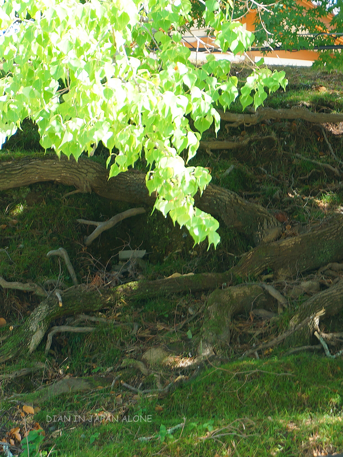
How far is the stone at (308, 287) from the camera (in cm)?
1476.6
